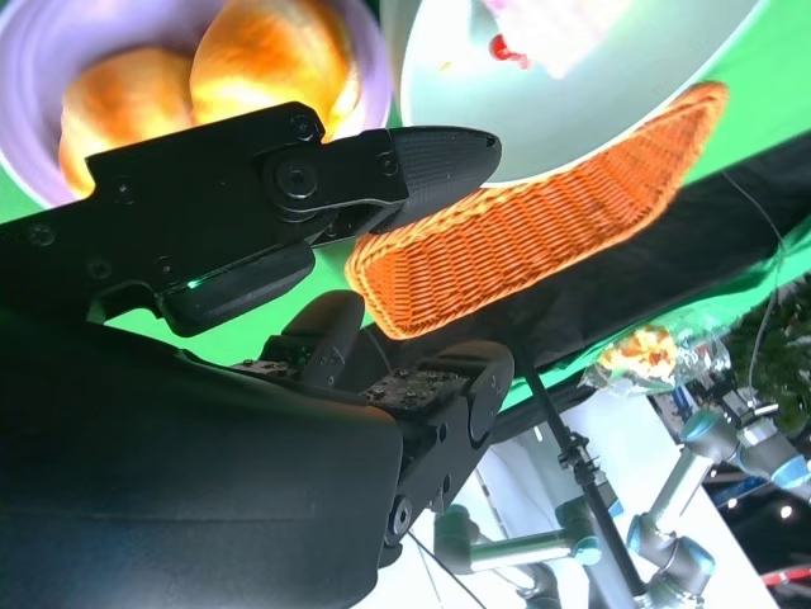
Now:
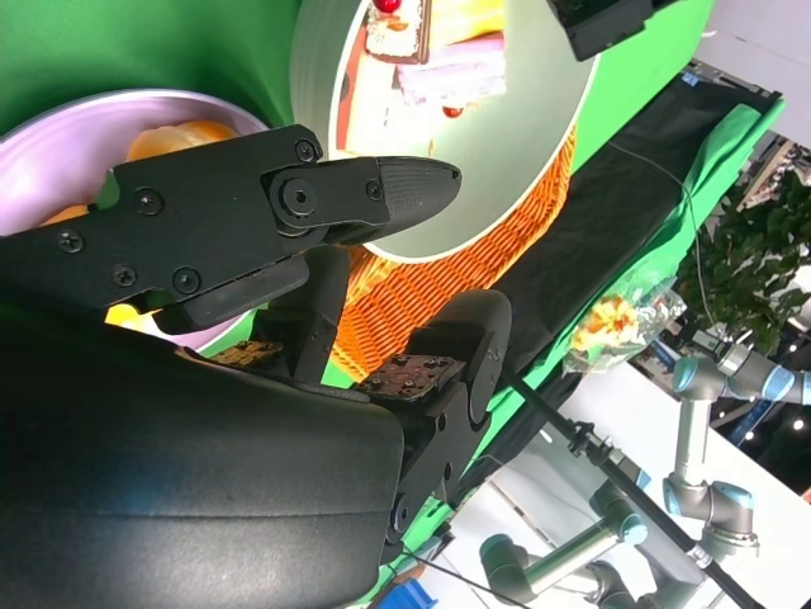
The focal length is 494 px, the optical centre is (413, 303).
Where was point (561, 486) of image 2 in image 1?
[535, 484]
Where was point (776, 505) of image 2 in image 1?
[734, 578]
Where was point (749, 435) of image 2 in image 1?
[732, 502]
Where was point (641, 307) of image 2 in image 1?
[685, 349]
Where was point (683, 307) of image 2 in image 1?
[727, 363]
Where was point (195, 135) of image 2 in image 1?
[298, 12]
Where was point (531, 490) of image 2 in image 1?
[505, 476]
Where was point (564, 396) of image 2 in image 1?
[571, 404]
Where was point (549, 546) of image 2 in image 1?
[500, 530]
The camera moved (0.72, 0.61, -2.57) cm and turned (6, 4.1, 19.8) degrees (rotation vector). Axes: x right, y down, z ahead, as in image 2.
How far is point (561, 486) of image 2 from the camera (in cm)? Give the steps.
Same point in image 1: (535, 484)
Lens distortion: small
Without the rotation = (535, 484) rotated by (-6, -4.1, -19.8) degrees = (567, 492)
Parallax in x = 567 - 561 = 6 px, too small to triangulate
Depth by eye ≈ 153.8 cm
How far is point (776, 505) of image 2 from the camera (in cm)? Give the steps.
Same point in image 1: (734, 578)
Lens distortion: small
Without the rotation = (734, 578) rotated by (-6, -4.1, -19.8) degrees = (783, 510)
Parallax in x = 783 - 776 = 7 px, too small to triangulate
Depth by eye ≈ 153.4 cm
